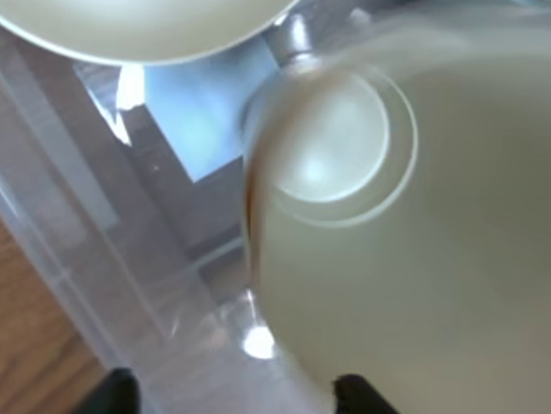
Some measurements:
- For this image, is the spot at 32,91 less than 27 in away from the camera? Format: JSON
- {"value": true}
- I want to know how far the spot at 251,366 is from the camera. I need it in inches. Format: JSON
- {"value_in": 13.6}
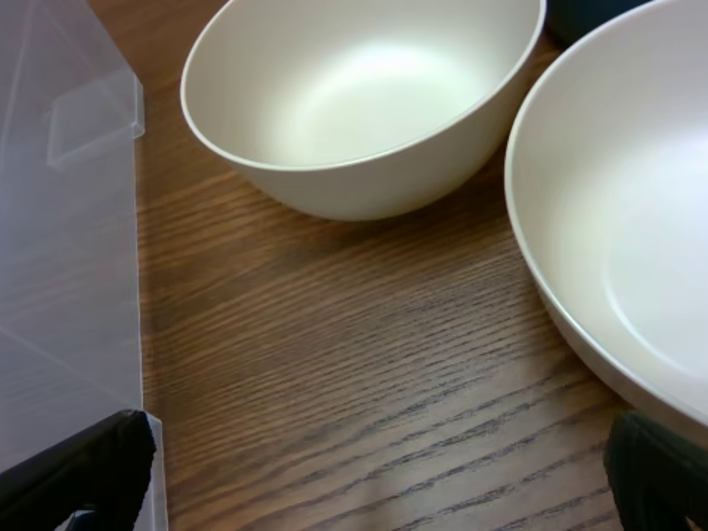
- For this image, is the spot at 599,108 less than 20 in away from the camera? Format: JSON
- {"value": true}
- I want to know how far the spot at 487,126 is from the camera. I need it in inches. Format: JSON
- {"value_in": 7.0}
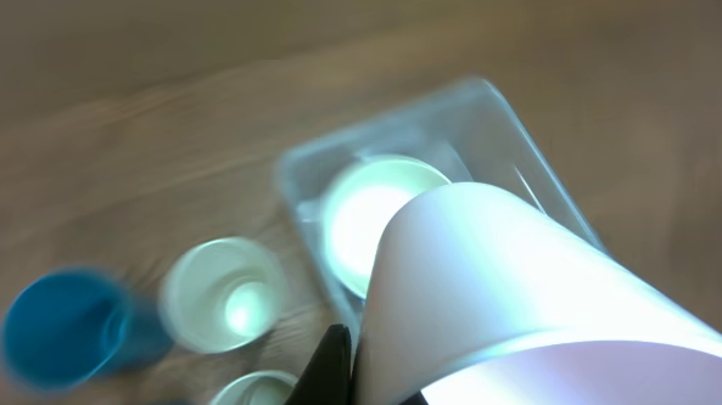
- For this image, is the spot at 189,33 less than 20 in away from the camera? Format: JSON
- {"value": false}
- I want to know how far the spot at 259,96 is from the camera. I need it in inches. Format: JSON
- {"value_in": 23.1}
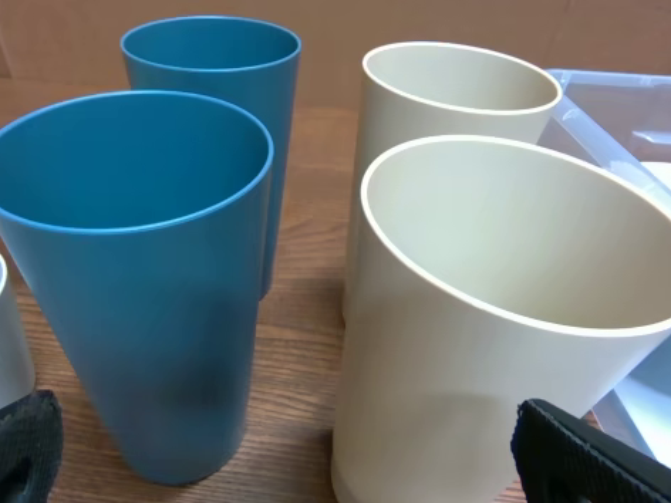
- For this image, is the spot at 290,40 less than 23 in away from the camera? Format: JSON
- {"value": true}
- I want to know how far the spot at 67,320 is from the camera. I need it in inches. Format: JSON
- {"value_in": 5.1}
